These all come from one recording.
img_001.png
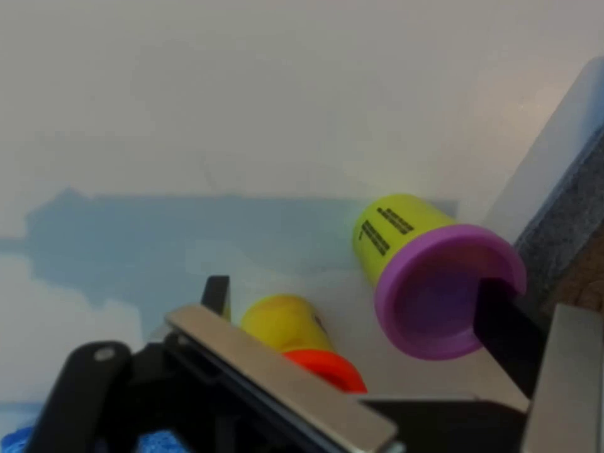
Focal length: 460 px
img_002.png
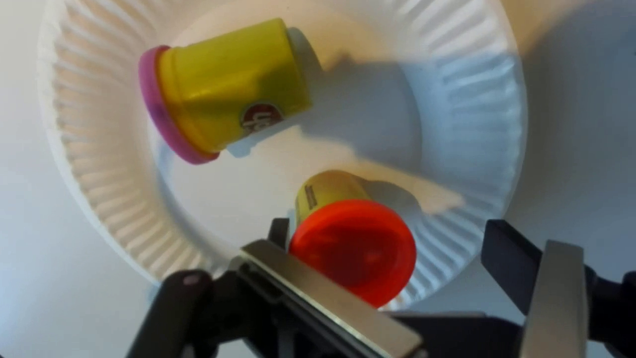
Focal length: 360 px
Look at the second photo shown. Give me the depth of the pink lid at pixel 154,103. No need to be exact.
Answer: 5 inches.
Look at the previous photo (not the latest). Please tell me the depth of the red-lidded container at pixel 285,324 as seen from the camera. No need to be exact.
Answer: 7 inches.
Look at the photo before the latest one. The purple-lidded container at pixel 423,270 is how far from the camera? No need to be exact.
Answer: 6 inches.
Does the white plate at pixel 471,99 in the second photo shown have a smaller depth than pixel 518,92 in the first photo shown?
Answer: Yes.
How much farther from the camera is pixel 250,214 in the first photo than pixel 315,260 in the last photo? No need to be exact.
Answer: 2 inches.
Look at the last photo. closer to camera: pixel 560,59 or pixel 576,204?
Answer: Pixel 560,59.
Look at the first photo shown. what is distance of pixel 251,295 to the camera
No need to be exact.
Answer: 8 inches.
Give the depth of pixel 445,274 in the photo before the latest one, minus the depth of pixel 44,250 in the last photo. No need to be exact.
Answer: -3 inches.
